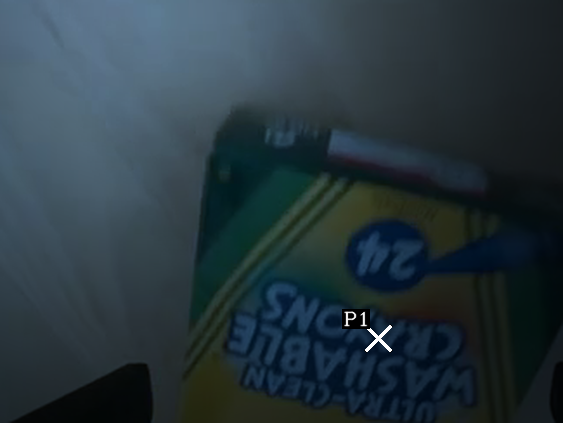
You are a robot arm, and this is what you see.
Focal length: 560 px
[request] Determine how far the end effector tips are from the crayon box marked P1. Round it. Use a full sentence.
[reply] The Euclidean distance from the gripper fingertips to the crayon box marked P1 is 1 cm.
